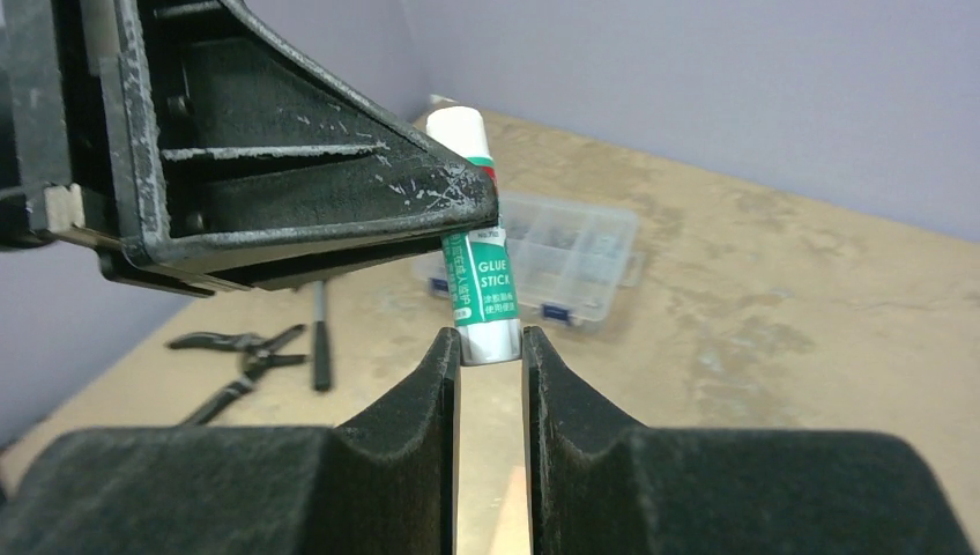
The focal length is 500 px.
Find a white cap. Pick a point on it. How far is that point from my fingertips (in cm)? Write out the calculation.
Where the fingertips would meet: pixel (492, 373), depth ≈ 14.8 cm
White cap: pixel (491, 338), depth ≈ 14.0 cm
Ahead = object depth - fingertip depth = 14.0 - 14.8 = -0.8 cm
Right of the fingertips ≈ 0.0 cm
Down from the fingertips ≈ -1.1 cm
Straight-line distance = sqrt(ahead^2 + right^2 + down^2) = sqrt((-0.8)^2 + 0.0^2 + (-1.1)^2) = 1.4 cm
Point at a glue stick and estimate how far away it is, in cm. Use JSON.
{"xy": [474, 251], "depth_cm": 14.1}
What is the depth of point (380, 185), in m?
0.131
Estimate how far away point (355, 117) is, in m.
0.133
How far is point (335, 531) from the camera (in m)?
0.044
